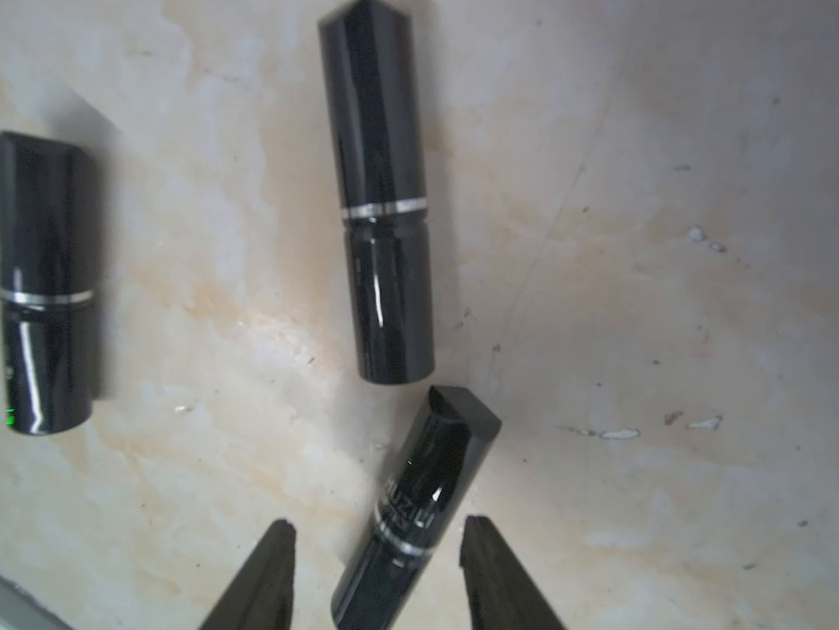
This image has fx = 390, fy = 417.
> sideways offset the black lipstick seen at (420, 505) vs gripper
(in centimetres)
right 1.1
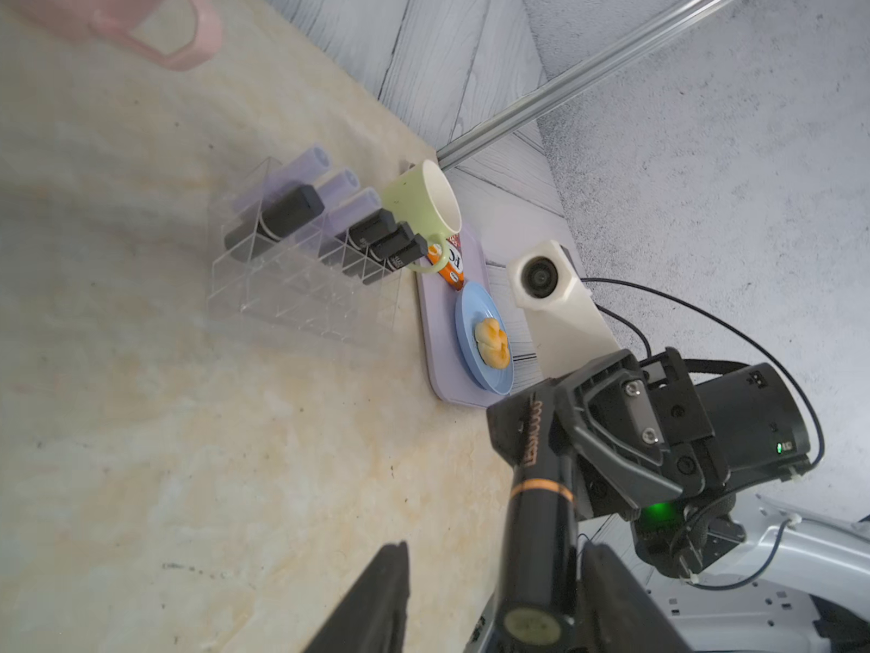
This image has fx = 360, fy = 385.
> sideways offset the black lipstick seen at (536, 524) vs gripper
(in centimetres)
right 1.3
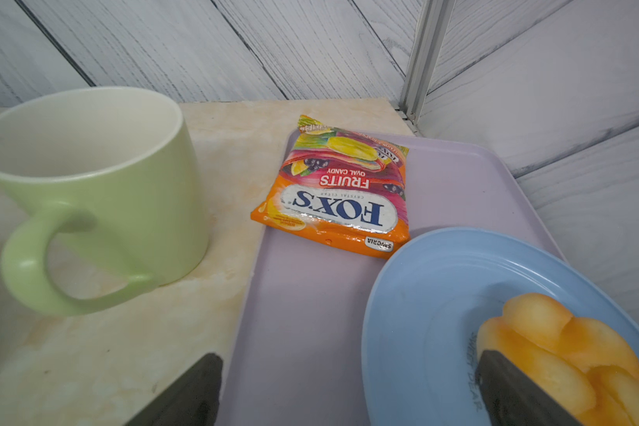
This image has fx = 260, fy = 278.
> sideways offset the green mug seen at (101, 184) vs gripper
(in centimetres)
left 10.7
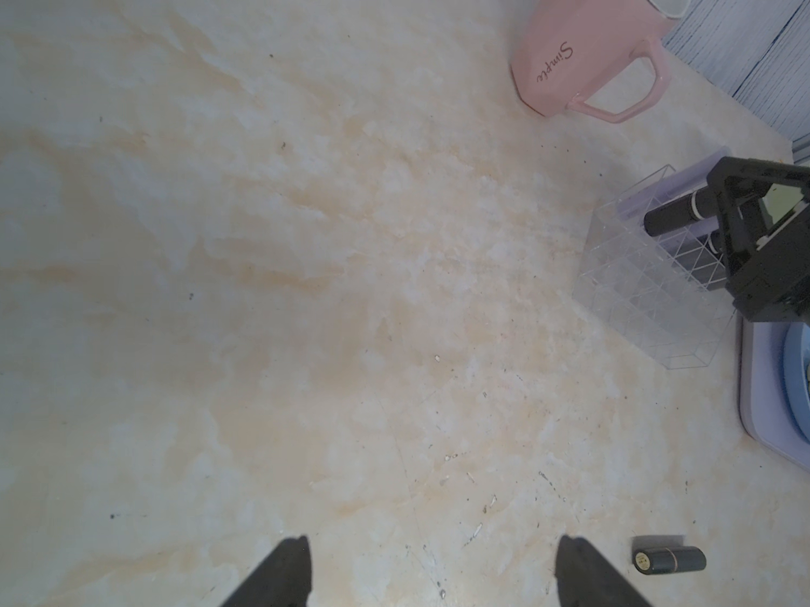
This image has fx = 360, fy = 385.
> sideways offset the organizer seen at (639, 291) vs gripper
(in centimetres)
right 21.6
